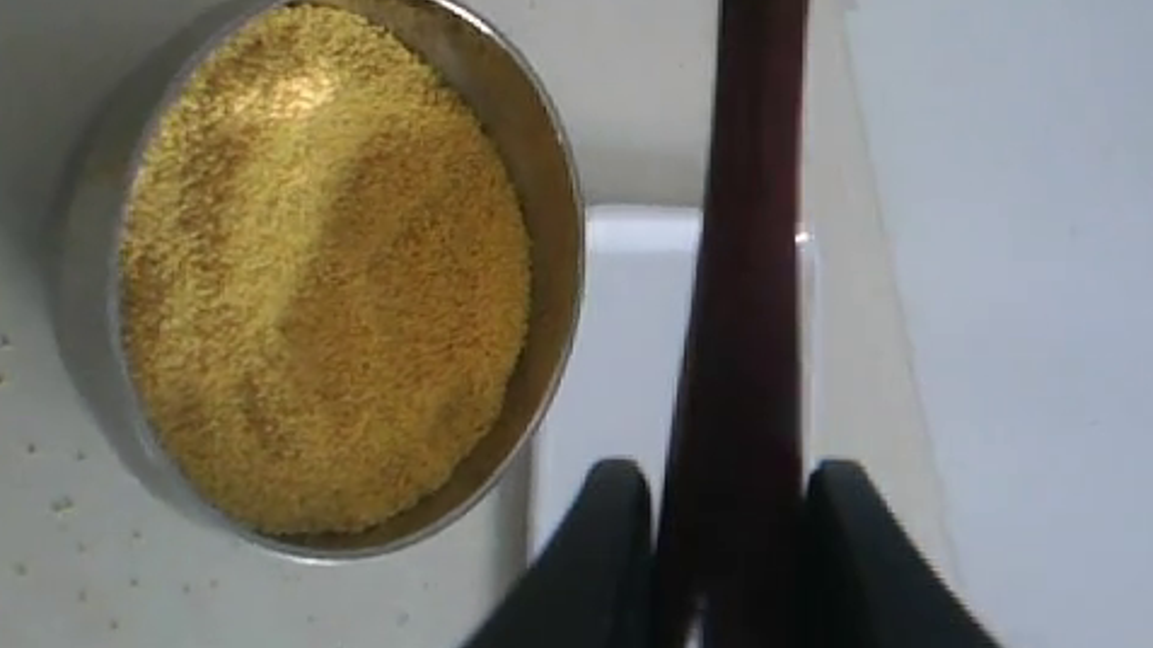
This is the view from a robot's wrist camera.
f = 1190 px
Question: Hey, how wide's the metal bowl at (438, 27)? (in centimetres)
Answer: It measures about 13.8 centimetres.

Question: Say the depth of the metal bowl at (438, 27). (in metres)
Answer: The depth is 0.312 metres.

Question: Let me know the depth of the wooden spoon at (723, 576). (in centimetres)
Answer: 10.3 centimetres, roughly.

